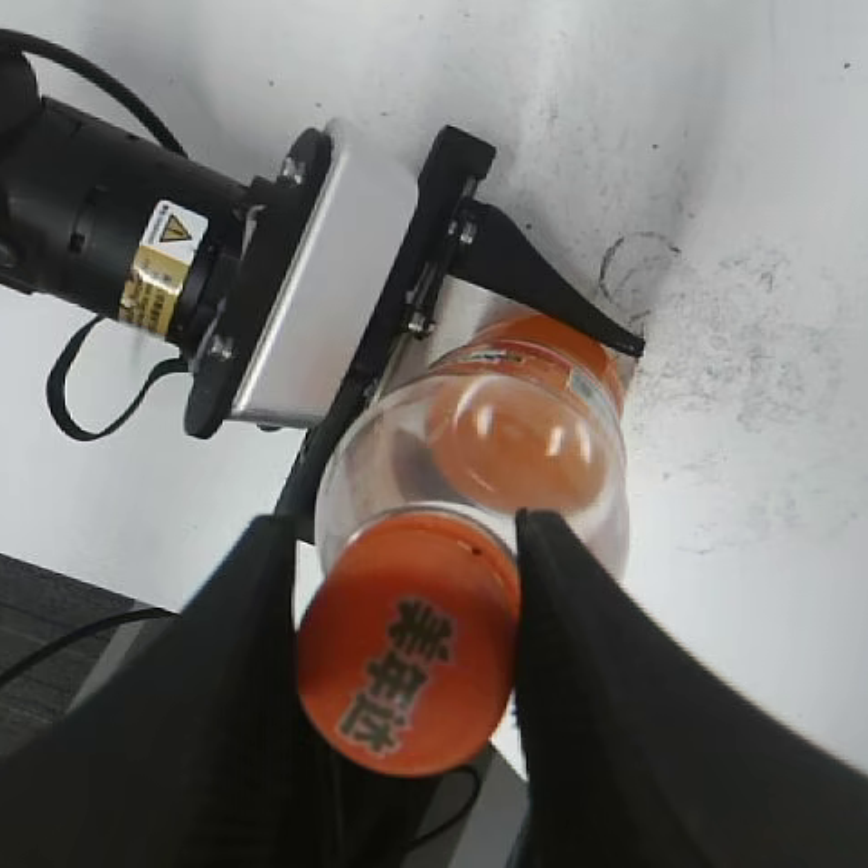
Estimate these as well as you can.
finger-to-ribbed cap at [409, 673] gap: 0.7 in
